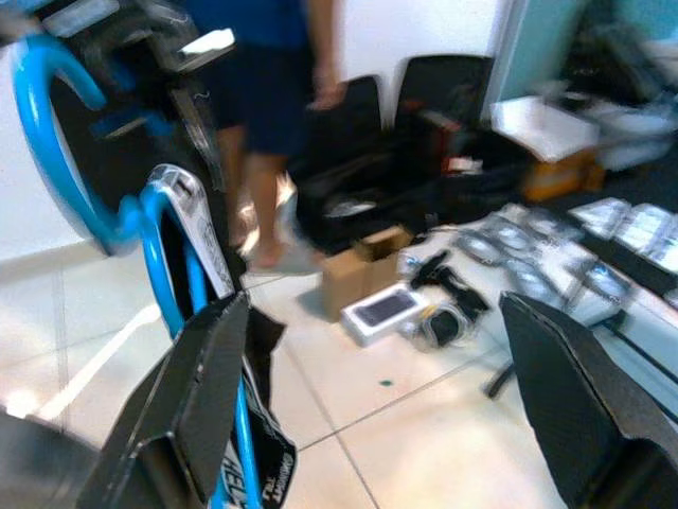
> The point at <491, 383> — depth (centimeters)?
The depth is 106.2 centimeters.
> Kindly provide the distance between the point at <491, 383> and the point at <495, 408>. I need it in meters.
0.060 meters or so.
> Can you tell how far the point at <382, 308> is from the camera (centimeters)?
Its depth is about 120.9 centimeters.
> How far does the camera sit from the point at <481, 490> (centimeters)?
The point at <481, 490> sits about 90.7 centimeters away.
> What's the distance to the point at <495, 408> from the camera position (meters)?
1.046 meters.
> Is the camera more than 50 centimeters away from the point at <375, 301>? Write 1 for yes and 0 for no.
1
